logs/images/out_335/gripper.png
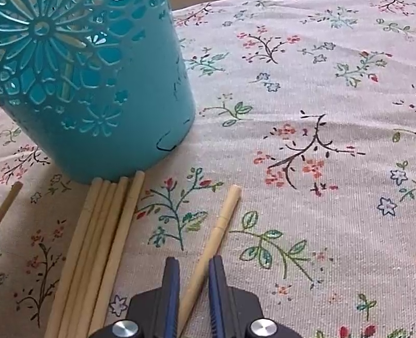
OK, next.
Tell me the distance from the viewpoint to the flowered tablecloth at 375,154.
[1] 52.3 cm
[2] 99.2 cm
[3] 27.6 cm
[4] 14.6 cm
[4] 14.6 cm

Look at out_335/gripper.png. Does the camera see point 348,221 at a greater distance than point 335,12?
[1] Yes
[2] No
[2] No

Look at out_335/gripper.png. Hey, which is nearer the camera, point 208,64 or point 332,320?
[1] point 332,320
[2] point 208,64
[1] point 332,320

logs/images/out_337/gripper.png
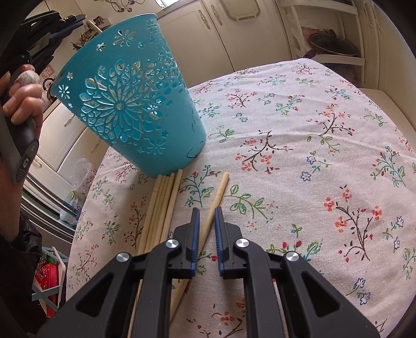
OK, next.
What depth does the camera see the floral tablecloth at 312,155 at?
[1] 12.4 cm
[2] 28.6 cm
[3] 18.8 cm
[1] 12.4 cm

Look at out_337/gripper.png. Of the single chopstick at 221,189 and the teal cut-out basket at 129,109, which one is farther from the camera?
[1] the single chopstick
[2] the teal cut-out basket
[1] the single chopstick

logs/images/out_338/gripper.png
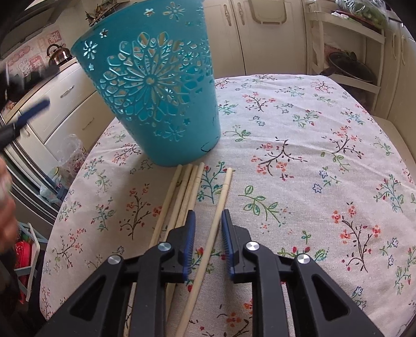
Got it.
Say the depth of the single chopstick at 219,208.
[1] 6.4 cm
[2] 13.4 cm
[2] 13.4 cm

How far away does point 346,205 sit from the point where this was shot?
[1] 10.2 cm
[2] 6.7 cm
[1] 10.2 cm

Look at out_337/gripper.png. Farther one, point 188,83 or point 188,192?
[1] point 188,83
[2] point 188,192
[1] point 188,83

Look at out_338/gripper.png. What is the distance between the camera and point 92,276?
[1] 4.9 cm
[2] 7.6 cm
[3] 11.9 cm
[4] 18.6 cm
[1] 4.9 cm

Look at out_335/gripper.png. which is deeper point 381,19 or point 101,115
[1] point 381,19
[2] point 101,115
[1] point 381,19

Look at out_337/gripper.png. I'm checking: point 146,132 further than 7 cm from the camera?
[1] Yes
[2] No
[1] Yes

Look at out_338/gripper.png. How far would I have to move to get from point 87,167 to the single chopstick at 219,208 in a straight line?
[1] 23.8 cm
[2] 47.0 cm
[1] 23.8 cm

